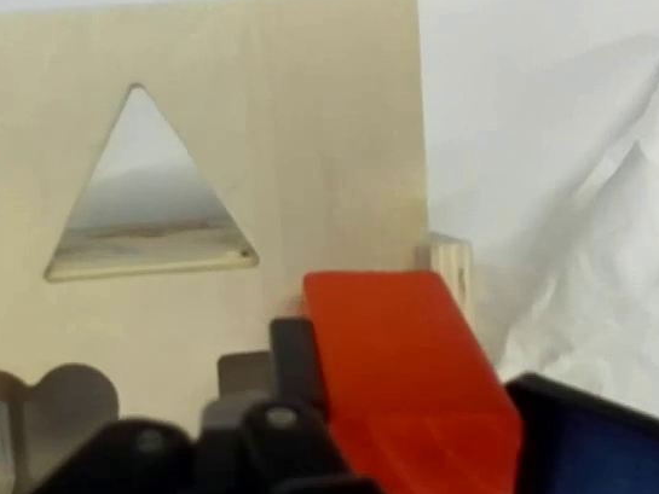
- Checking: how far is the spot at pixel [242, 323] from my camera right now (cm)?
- 18.7 cm
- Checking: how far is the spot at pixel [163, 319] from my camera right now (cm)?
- 18.4 cm
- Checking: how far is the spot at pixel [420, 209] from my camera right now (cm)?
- 19.0 cm
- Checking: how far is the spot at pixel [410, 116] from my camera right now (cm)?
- 18.8 cm
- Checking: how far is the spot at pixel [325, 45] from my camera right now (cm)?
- 18.5 cm
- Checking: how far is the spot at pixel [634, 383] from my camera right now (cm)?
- 27.9 cm
